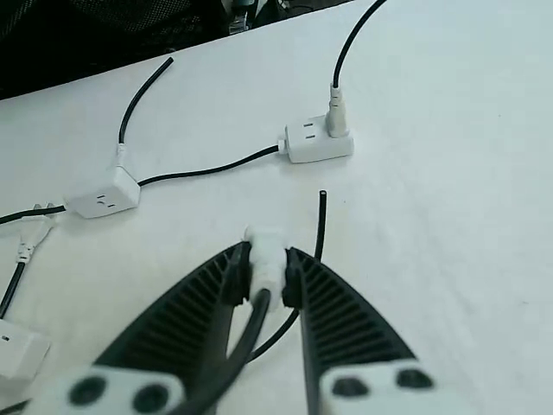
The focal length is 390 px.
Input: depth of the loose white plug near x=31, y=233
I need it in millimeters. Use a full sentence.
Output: Judging by eye, the loose white plug near x=31, y=233 is 318 mm from the camera.
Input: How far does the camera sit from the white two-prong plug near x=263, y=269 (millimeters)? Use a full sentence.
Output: Seen from the camera, the white two-prong plug near x=263, y=269 lies at a depth of 122 mm.
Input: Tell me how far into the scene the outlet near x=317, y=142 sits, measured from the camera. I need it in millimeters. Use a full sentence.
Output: The outlet near x=317, y=142 has a depth from the camera of 281 mm.
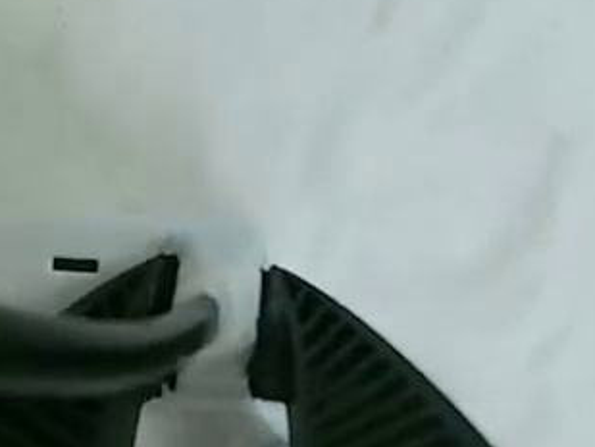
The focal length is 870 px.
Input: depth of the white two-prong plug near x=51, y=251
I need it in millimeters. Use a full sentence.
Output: Judging by eye, the white two-prong plug near x=51, y=251 is 135 mm from the camera.
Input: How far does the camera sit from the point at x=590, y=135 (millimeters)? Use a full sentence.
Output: Seen from the camera, the point at x=590, y=135 lies at a depth of 150 mm.
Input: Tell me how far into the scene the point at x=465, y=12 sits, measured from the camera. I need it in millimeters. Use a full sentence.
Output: The point at x=465, y=12 has a depth from the camera of 148 mm.
